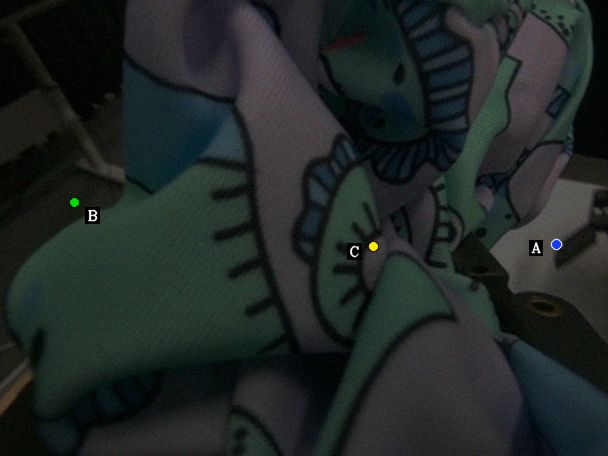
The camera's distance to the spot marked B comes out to 65.3 in.
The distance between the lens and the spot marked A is 17.2 in.
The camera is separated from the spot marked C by 2.4 in.
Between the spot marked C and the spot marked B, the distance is 72.4 in.
